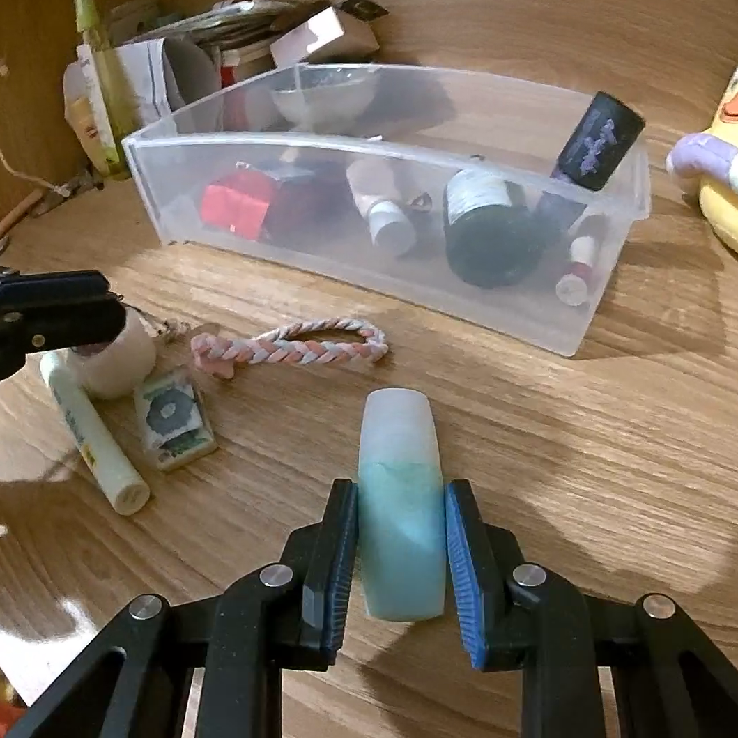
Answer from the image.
What's the grasp width for the frosted cap at 398,424 in millimetres? My estimate is 22 mm.
How far would I have to move to get from the pale teal bottle at 402,511 to the frosted cap at 398,424 in a straight line in millimetres? Around 28 mm, point to point.
